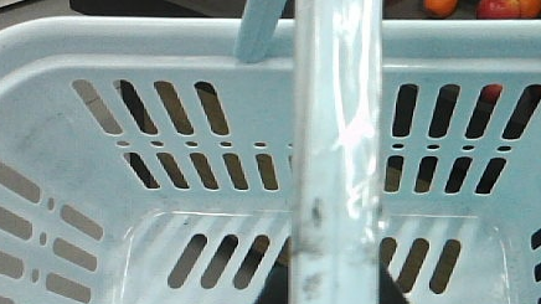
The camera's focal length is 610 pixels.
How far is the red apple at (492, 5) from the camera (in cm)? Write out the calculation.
Real size ~ 8.5 cm
Opposite edges: (478, 5), (519, 5)
Size in pixels = 519 - 478 = 41 px
Depth = focal length * real size / size in pixels = 610 * 8.5 / 41 = 126.5 cm
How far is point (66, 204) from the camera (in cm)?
29.5
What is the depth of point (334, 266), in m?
0.094
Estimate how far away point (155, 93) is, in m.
0.261
